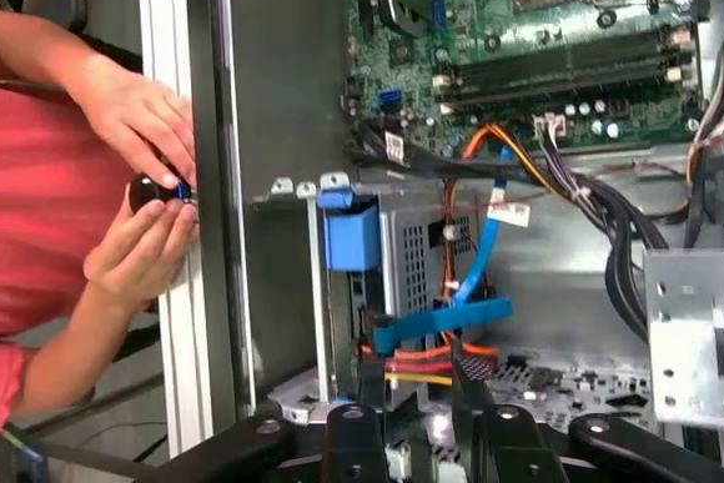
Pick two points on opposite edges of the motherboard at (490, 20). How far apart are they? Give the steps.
Actual size ≈ 24.9 cm
Edges: (350, 20), (698, 20)
Size in pixels = 698 − 350 = 348 px
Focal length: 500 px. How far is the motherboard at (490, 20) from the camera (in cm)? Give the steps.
Distance from the camera = focal length × actual size / size in pixels = 500 × 24.9 / 348 = 35.8 cm
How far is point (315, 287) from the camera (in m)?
0.259
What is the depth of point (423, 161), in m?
0.305
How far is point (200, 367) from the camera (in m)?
0.534
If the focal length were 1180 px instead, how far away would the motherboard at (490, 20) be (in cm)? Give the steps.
Distance from the camera = focal length × actual size / size in pixels = 1180 × 24.9 / 348 = 84.4 cm
